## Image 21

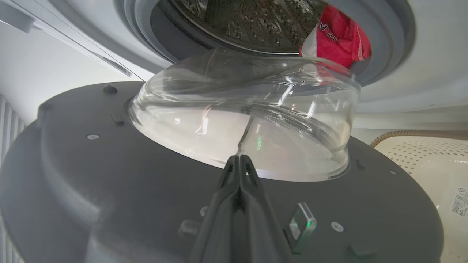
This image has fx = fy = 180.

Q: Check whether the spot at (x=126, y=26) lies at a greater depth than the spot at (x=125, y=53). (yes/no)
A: No.
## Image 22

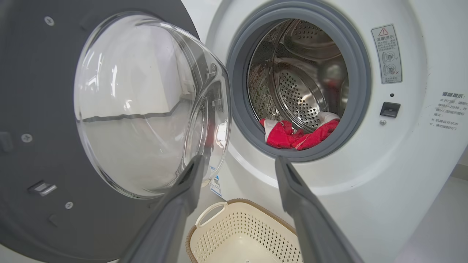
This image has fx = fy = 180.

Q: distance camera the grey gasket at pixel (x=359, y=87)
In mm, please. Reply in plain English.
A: Its depth is about 288mm.
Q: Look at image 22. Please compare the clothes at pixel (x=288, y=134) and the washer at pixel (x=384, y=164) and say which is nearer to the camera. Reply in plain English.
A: The washer is closer.
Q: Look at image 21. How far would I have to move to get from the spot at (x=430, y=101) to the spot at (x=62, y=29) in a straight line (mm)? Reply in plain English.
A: Around 485mm, point to point.
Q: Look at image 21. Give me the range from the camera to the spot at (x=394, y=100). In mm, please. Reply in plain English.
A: The camera is 273mm from the spot at (x=394, y=100).
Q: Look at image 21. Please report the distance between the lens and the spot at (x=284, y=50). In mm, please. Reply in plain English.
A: 387mm from the camera.
